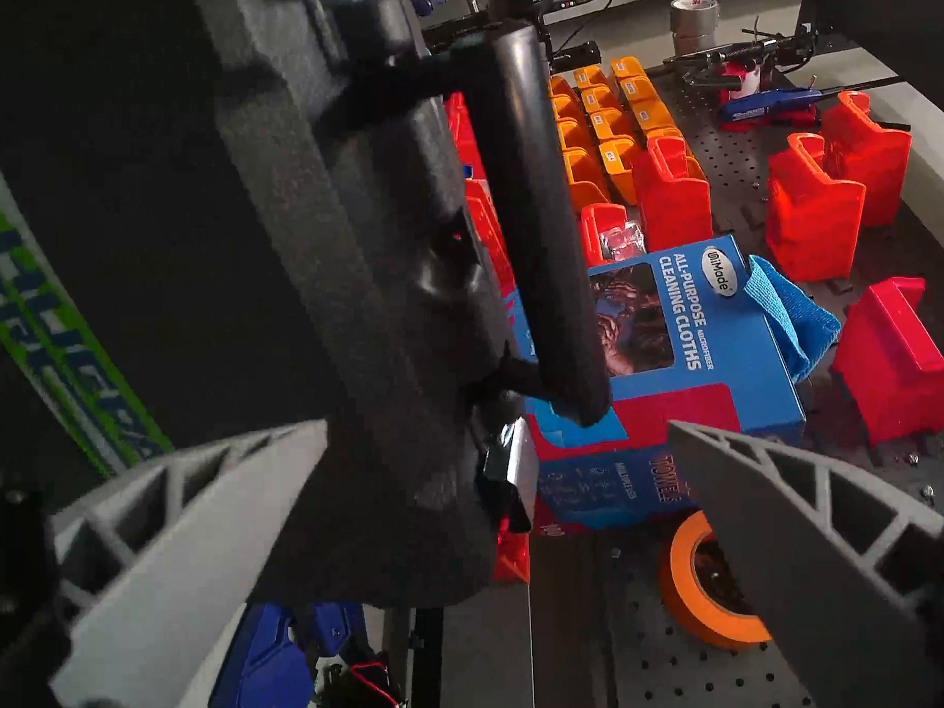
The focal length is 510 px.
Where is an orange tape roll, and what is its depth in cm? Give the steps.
Position in the image: (699, 590)
Edges: (673, 539), (733, 649)
Size in pixels = sqrt((733 - 673)^2 + (649 - 539)^2) = 125 px
Actual size: about 9.6 cm
Depth = focal length * actual size / size in pixels = 510 * 9.6 / 125 = 39.2 cm
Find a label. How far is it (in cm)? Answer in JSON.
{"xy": [717, 270], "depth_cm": 40.8}
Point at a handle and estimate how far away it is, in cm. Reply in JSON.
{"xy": [499, 68], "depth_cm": 11.4}
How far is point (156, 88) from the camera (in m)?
0.099
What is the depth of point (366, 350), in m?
0.135
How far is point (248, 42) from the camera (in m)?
0.098
